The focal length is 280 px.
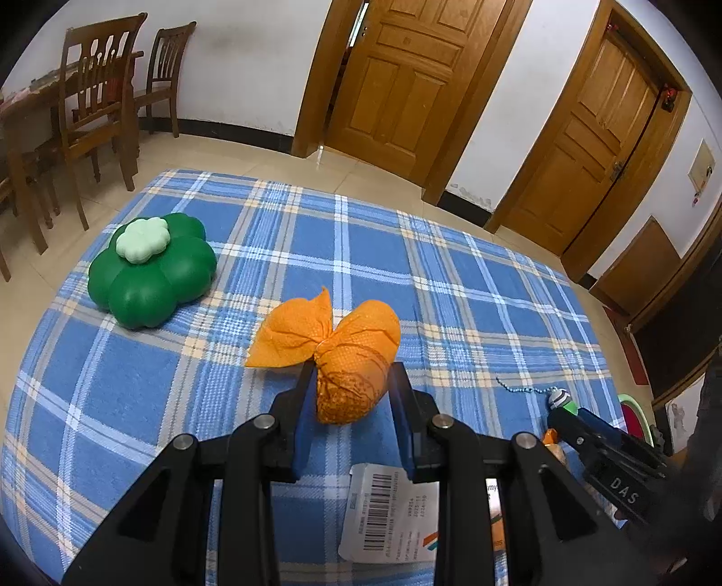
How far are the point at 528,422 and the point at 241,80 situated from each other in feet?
6.579

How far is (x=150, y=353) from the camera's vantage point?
4.85 inches

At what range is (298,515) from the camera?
0.097 metres

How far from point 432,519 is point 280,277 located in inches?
6.77

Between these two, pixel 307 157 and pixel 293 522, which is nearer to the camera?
pixel 293 522

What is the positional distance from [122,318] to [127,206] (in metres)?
0.151

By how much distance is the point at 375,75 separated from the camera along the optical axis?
1346 mm

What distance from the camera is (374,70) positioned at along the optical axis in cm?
132.3

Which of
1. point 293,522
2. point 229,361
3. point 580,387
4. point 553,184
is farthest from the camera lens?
point 553,184

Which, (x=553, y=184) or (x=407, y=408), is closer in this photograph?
(x=407, y=408)

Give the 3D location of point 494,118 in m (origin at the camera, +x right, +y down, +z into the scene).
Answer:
(0.748, -0.981, 1.143)

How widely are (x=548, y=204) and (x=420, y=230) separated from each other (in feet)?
6.461

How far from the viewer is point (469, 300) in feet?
0.748

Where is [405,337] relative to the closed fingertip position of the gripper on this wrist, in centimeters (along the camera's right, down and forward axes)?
(3.3, -0.9, 5.3)

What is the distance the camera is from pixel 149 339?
0.127 metres

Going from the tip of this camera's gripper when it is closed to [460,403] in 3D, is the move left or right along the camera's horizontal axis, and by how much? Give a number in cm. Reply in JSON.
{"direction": "right", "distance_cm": 6.6}

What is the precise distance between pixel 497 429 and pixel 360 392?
114 millimetres

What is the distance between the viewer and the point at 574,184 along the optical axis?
1417 millimetres

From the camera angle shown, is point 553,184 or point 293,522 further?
point 553,184

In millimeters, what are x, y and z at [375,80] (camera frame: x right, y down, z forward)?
(115, -1400, 1369)

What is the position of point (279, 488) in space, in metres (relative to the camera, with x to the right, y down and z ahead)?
(-0.037, 0.089, 0.103)

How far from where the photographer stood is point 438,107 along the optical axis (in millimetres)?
1354

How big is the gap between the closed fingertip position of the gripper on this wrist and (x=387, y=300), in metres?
0.080

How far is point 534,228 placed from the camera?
69.22 inches

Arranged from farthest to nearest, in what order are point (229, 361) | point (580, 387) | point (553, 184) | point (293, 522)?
point (553, 184), point (580, 387), point (229, 361), point (293, 522)

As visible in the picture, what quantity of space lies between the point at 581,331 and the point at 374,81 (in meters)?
1.827

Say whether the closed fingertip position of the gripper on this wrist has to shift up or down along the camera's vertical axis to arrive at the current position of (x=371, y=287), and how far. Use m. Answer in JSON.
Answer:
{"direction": "up", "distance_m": 0.043}
